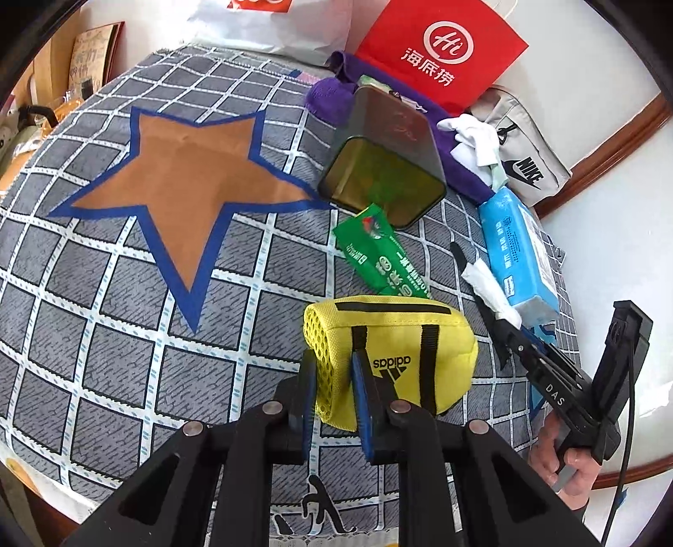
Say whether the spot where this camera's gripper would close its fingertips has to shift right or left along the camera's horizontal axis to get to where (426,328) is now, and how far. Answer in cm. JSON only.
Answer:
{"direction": "right", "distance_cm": 5.0}

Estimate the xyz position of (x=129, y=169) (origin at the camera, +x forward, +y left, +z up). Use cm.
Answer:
(11.9, 13.7, 8.3)

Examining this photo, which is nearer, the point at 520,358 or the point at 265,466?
the point at 265,466

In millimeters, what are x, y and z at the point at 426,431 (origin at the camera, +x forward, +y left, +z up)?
(64, -27, -40)

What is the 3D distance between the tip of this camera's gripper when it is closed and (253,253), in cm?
7.2

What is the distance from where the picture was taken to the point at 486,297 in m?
0.216

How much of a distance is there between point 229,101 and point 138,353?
0.229 meters

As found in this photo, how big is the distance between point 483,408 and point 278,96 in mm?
365

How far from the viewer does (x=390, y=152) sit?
0.459 ft

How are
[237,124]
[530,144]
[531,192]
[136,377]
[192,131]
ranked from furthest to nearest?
[531,192] > [530,144] > [237,124] > [192,131] > [136,377]

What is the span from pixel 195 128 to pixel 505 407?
373 mm

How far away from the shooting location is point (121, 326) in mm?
96

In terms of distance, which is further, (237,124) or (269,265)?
(237,124)

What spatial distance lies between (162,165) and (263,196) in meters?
0.077

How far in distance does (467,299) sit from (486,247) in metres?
0.109

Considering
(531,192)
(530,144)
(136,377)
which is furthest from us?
(531,192)

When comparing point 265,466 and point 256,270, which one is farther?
point 256,270

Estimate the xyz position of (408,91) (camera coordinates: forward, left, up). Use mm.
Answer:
(325, -127, 338)

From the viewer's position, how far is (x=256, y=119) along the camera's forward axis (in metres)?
0.185

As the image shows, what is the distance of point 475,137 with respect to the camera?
283 mm

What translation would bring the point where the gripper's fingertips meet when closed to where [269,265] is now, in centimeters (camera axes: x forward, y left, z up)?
(1.1, 3.5, 5.0)

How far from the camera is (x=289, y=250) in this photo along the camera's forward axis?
0.500 ft

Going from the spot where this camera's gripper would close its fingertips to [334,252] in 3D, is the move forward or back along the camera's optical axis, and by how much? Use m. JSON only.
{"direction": "forward", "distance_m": 0.038}

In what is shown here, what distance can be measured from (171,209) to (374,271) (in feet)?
0.432

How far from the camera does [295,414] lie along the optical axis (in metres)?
0.074

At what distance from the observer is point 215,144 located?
0.156 m

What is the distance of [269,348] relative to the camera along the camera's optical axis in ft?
0.416
